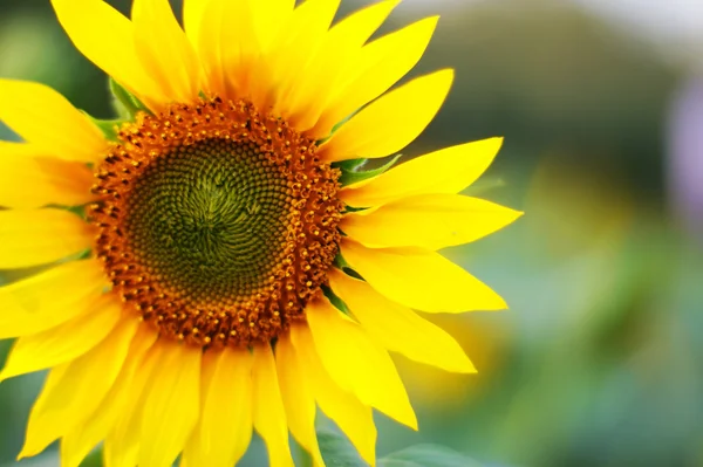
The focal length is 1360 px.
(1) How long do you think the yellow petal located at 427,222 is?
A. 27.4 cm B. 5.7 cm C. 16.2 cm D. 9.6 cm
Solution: B
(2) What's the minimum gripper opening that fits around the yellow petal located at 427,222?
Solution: 1.7 cm
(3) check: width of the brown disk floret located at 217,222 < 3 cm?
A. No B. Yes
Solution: A
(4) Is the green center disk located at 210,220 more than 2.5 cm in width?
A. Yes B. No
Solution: A
